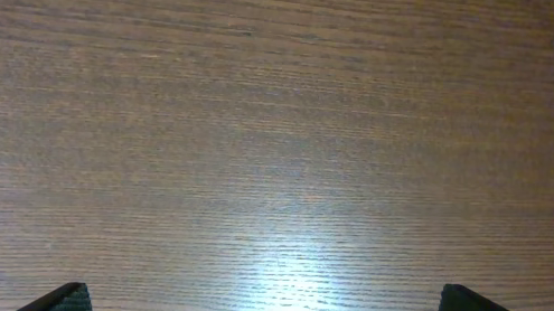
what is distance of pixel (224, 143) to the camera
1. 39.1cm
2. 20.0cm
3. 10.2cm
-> 2
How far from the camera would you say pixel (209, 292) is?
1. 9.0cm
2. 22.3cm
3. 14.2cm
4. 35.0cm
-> 2
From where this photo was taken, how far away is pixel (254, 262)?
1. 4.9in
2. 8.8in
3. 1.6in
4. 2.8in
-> 2
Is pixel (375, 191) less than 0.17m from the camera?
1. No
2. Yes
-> 1
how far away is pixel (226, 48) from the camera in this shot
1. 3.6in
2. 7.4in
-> 2
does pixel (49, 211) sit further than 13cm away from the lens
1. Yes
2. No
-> 1
